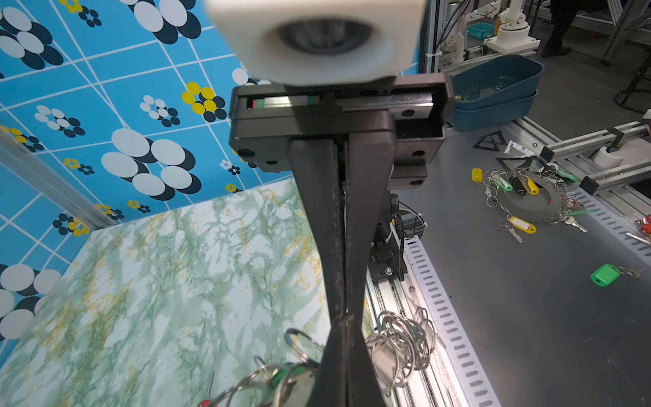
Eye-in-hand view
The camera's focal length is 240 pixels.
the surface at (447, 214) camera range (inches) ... 20.4
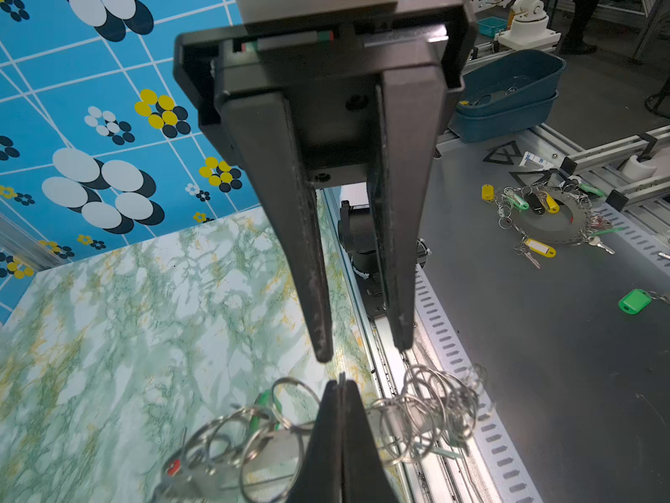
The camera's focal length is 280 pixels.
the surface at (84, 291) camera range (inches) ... 28.2
